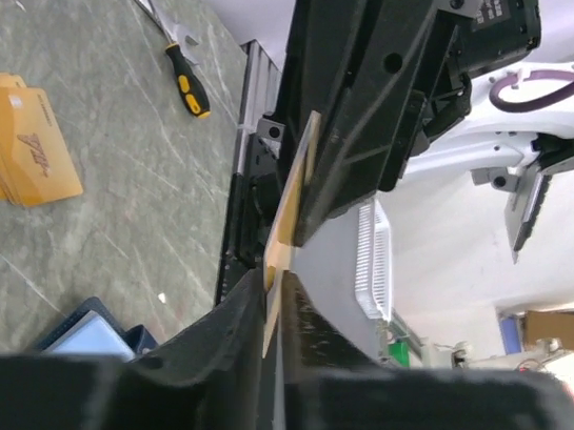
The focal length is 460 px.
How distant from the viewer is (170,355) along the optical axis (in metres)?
0.077

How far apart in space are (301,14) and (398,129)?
0.068 m

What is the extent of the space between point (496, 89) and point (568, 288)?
2.131 meters

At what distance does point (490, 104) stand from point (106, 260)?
346mm

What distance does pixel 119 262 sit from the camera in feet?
1.256

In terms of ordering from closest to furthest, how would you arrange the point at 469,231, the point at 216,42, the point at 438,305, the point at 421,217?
the point at 216,42
the point at 421,217
the point at 469,231
the point at 438,305

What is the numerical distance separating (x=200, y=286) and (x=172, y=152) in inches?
5.66

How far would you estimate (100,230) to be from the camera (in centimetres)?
37.4

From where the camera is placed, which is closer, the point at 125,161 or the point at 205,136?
the point at 125,161

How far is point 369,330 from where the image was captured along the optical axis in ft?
2.887

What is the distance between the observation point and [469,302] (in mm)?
2263

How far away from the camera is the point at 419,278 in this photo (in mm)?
1990

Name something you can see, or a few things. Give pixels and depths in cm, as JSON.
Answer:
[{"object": "yellow-handled screwdriver", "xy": [189, 77], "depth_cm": 51.3}, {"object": "card", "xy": [290, 208], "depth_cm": 15.7}]

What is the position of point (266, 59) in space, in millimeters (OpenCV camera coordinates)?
(-33, -256, 754)

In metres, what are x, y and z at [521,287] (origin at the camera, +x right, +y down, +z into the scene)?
(1.099, 0.340, 2.096)

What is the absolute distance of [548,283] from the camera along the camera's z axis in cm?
205.8

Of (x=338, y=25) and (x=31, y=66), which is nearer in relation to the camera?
(x=338, y=25)

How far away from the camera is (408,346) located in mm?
1032
